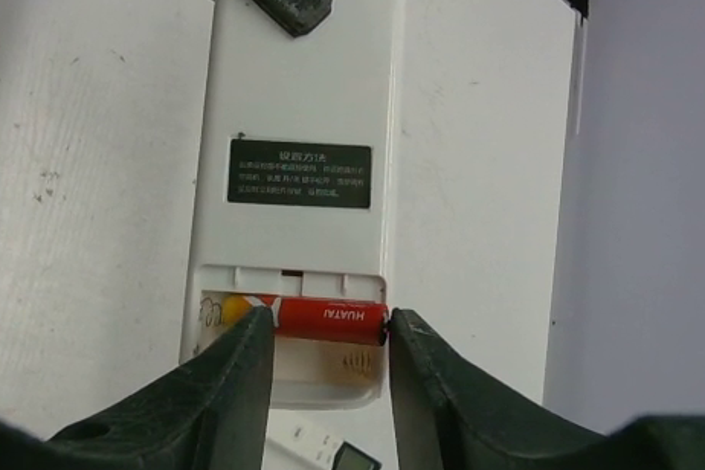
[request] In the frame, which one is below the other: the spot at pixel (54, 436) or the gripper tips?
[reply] The spot at pixel (54, 436)
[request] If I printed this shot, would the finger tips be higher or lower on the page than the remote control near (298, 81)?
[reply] Lower
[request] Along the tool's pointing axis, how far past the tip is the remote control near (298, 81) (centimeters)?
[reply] Around 5.5 centimeters
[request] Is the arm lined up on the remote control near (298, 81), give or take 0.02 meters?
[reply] No
